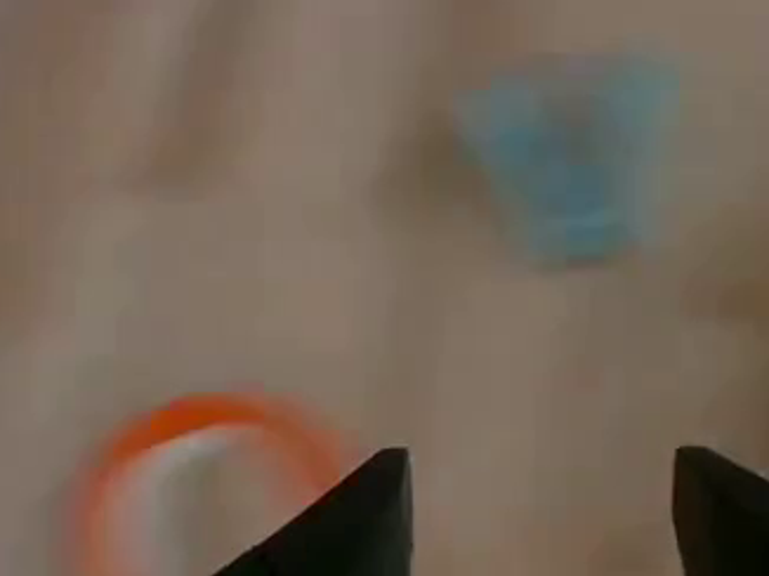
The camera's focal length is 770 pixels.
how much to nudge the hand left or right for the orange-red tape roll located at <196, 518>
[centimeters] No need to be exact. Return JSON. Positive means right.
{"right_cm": -9}

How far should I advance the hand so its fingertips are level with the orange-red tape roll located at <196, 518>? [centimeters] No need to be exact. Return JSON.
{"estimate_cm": 8}

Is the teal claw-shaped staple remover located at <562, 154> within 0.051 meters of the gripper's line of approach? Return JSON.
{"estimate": true}

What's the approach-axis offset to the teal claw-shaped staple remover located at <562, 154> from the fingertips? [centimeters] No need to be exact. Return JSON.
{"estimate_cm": 12}

